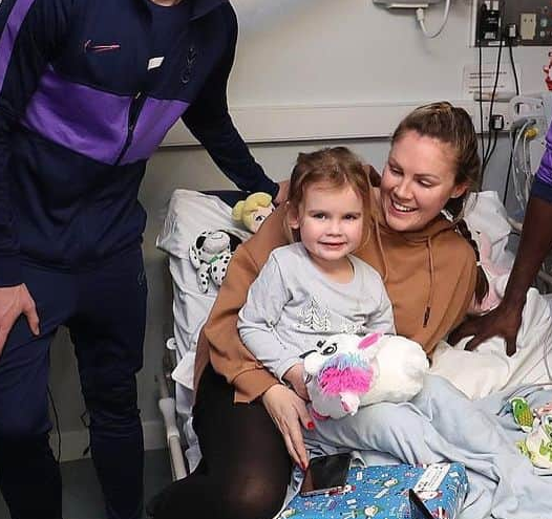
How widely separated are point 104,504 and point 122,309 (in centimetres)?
94

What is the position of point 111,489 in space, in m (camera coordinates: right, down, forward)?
(-0.45, 0.63, 2.26)

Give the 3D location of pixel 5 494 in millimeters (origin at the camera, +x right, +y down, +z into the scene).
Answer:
(-660, 576, 2050)

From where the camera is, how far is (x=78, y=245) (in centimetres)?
203

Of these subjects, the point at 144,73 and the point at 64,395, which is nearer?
the point at 144,73

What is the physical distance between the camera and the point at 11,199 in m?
1.96

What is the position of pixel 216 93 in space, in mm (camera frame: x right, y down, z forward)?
(-152, -431, 2277)

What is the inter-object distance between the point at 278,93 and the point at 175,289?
2.80 feet

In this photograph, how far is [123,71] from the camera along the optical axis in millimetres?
1931

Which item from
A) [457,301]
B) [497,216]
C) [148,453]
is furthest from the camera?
[148,453]

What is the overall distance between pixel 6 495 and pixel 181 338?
1.94 feet

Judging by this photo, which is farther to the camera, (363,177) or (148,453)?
(148,453)

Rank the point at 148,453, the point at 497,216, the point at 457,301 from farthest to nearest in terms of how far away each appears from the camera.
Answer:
the point at 148,453 → the point at 497,216 → the point at 457,301

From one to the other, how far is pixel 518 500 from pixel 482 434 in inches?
6.4

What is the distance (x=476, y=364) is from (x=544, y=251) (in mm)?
416

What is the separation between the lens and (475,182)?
2.05 metres

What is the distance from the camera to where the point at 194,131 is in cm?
237

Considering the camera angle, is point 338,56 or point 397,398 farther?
point 338,56

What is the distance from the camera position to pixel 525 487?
1.57 m

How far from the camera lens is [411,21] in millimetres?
2888

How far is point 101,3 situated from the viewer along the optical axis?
6.19ft

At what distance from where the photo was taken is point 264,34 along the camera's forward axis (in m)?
2.79

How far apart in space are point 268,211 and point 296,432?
81cm
